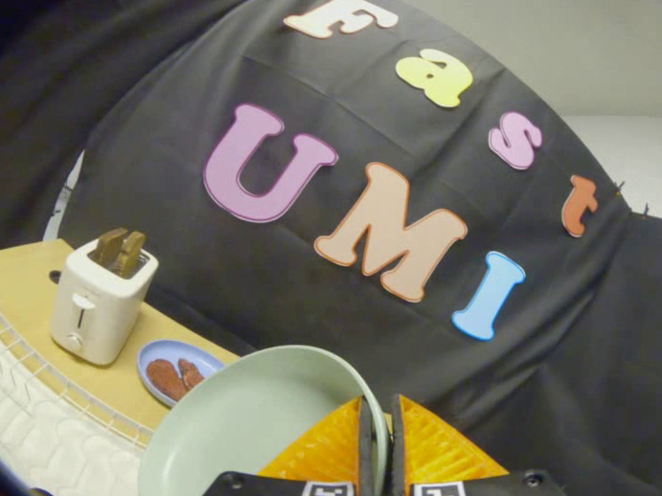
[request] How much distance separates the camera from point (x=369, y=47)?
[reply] Roughly 88.0 centimetres from the viewpoint.
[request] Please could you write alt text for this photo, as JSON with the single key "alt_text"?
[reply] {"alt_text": "A gripper with orange fingers at the rim of a pale green bowl, near a white toaster and a blue dish of brown food, with colourful letters reading 'Fast UMI' on a black cloth backdrop."}
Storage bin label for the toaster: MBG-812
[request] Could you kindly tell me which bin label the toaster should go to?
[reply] The toaster should go to the bin labelled MBG-812.
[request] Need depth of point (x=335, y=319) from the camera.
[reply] Roughly 84.3 centimetres.
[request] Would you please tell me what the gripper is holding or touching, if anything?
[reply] The gripper's orange fingers appear to be holding the rim of a large pale green bowl.
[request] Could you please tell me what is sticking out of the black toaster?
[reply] The toaster is actually white, and brown slices that look like toast are sticking out of it.
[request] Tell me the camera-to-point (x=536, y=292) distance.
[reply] Looks like 97.0 centimetres.
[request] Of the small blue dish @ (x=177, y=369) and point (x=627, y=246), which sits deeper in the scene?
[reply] That's point (x=627, y=246).
